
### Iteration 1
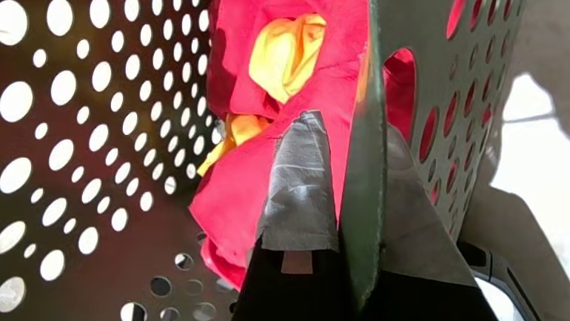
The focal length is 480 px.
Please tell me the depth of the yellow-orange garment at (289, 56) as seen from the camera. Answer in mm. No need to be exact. About 291 mm
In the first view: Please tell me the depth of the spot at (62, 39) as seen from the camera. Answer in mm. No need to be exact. About 218 mm
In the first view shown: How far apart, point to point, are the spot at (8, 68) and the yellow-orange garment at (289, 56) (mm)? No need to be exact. About 152 mm

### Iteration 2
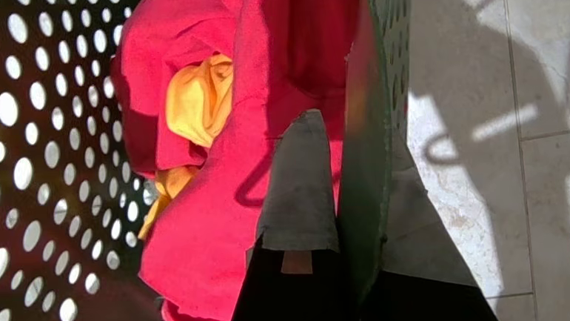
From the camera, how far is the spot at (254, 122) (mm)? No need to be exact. About 215 mm

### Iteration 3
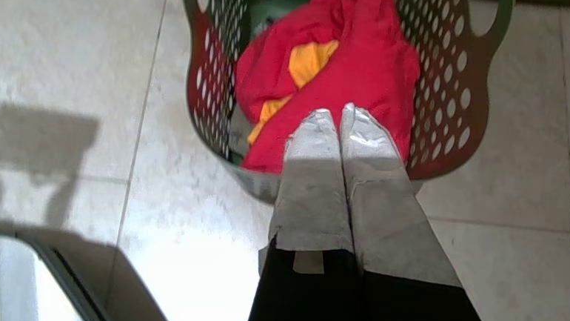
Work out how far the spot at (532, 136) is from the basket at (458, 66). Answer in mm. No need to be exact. About 385 mm
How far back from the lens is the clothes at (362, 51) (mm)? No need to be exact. About 574 mm
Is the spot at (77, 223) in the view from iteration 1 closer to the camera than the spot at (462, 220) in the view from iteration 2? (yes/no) Yes
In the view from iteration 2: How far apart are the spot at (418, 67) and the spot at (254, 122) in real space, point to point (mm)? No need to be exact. About 408 mm
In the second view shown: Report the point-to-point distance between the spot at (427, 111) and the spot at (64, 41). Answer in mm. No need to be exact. About 438 mm
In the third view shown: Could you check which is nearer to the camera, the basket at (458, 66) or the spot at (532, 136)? The basket at (458, 66)
